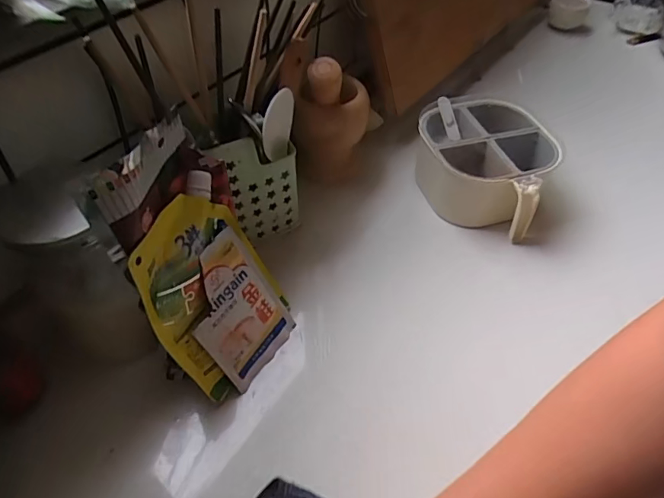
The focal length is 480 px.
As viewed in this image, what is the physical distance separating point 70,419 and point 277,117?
351mm

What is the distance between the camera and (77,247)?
1.131 feet

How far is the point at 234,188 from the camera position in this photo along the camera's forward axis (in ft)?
1.592

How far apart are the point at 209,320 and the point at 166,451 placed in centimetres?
18.2

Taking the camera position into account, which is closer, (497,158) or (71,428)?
(71,428)

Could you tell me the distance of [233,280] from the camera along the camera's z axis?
43.1cm

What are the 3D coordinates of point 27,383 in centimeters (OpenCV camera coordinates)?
(-27.1, 12.0, 42.9)

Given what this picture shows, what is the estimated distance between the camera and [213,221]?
1.405ft

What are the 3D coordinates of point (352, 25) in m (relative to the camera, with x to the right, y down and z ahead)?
(0.026, -0.277, 0.597)

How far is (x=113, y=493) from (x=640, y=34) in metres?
1.062

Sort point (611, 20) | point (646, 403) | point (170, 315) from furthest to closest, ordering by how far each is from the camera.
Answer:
point (611, 20) > point (170, 315) > point (646, 403)

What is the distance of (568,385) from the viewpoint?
0.999 feet

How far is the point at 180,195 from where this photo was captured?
1.263 feet

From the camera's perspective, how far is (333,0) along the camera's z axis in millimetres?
589

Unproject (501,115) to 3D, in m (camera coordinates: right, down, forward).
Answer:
(0.210, -0.166, 0.597)

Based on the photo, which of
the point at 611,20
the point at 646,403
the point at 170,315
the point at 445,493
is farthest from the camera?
the point at 611,20

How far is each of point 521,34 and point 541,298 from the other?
21.76 inches

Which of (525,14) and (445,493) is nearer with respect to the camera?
(445,493)

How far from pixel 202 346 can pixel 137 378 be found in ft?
0.374

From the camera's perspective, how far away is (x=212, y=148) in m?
0.444

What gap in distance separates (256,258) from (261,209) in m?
0.080

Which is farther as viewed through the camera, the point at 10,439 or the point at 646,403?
the point at 10,439

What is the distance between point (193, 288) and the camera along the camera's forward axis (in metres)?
0.404
